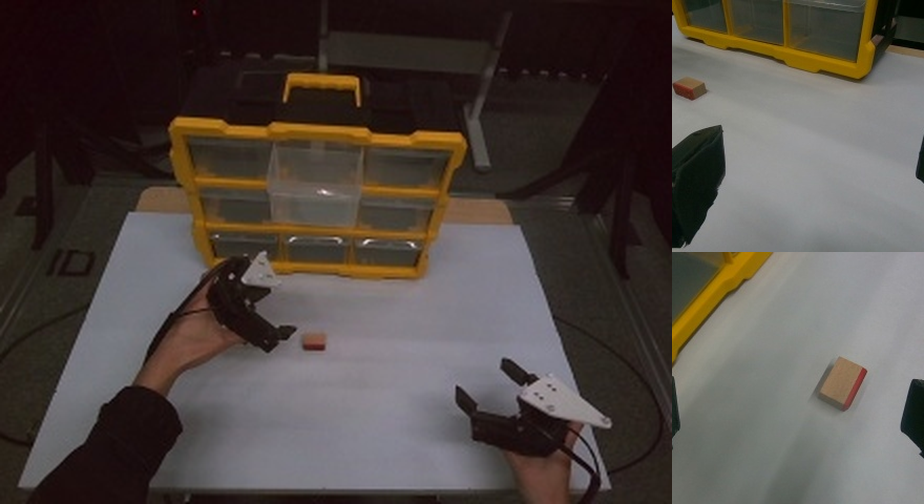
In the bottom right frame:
Input: Width of the block at x=842, y=382 please. Reply in plain English.
Output: Side to side, the width of the block at x=842, y=382 is about 2.4 centimetres.
Input: How long is the block at x=842, y=382 please? Reply in plain English.
Output: From one end to the other, the block at x=842, y=382 is roughly 3.7 centimetres.
Input: Along the viewing direction, how far away is the block at x=842, y=382? Reply in plain English.
Output: Seen from the camera, the block at x=842, y=382 lies at a depth of 17.3 centimetres.
